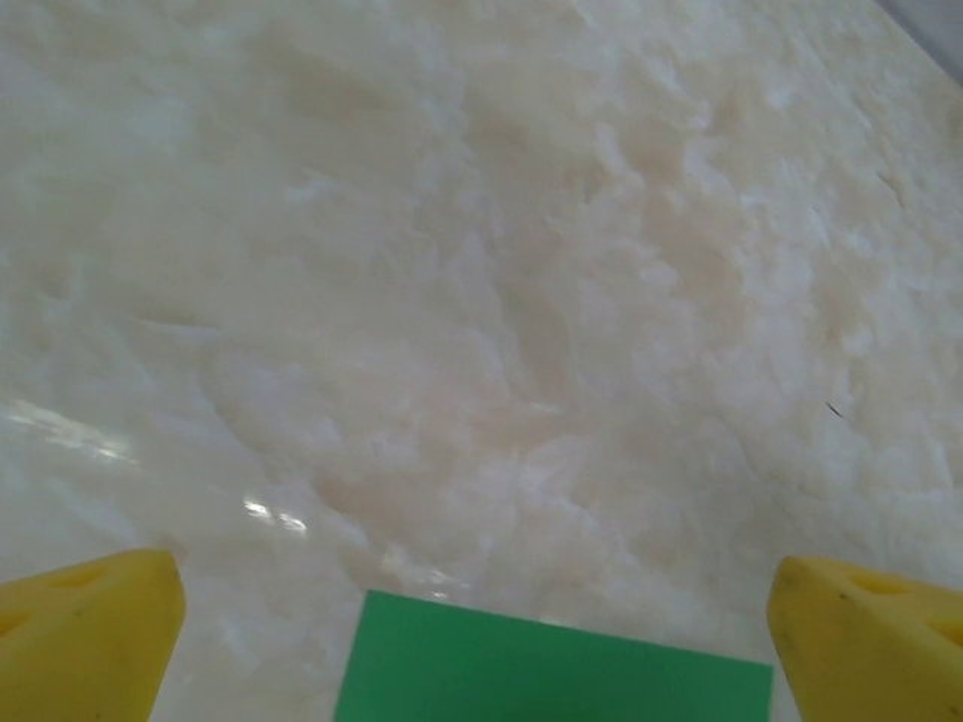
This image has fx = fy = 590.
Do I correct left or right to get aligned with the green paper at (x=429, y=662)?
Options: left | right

left

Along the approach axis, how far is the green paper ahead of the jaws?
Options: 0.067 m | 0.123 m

0.067 m

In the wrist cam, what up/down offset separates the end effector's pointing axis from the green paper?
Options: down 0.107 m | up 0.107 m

down 0.107 m

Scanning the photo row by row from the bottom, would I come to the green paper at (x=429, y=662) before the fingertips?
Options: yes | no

yes

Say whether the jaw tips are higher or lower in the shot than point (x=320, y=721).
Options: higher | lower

higher

